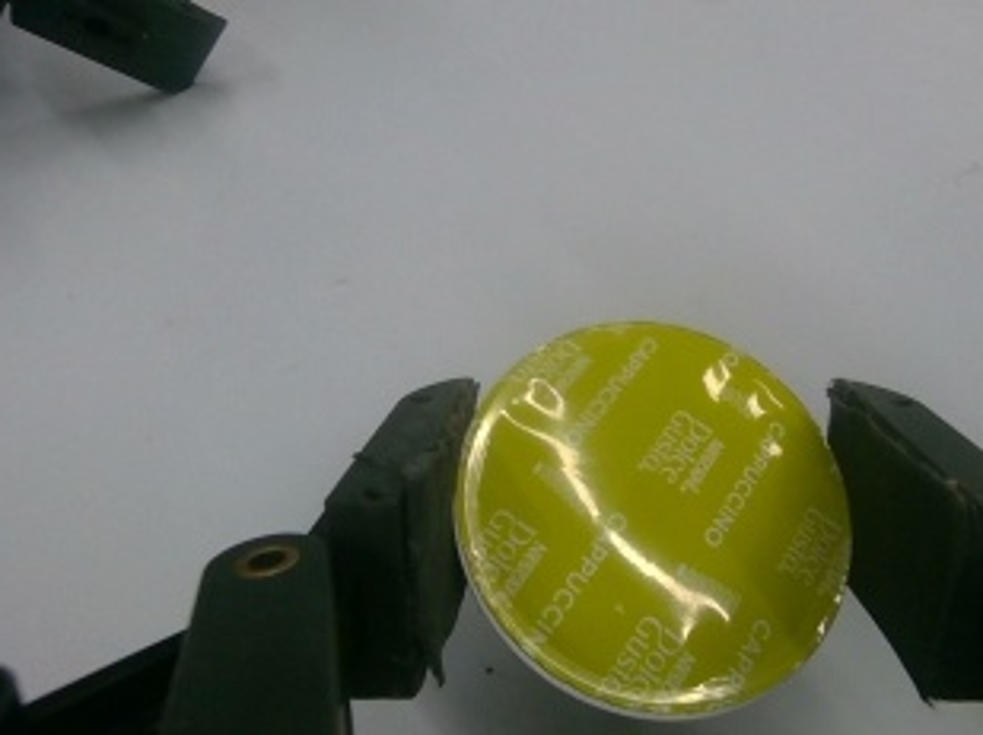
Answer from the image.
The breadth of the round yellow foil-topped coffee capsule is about 4.9 cm.
